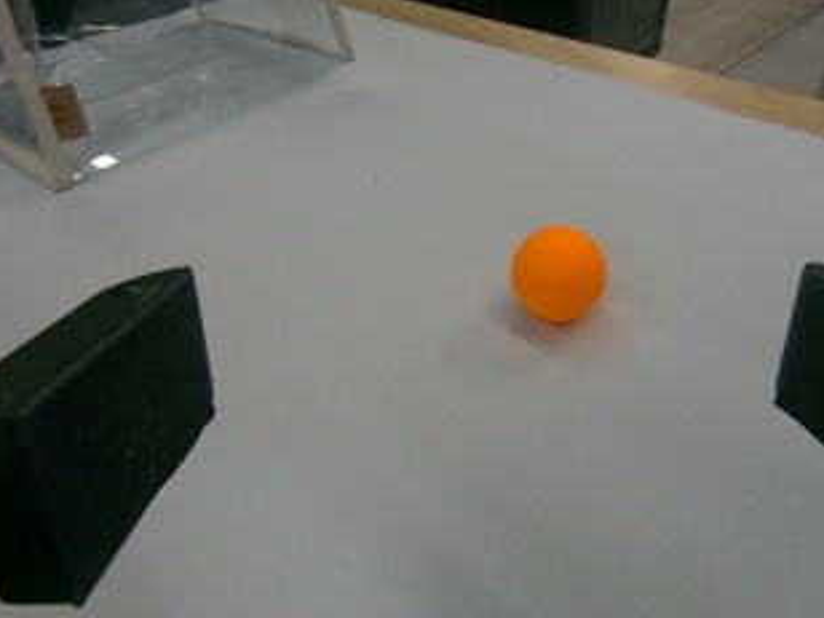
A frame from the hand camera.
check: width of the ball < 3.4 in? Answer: yes
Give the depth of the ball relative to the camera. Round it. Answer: 9 in
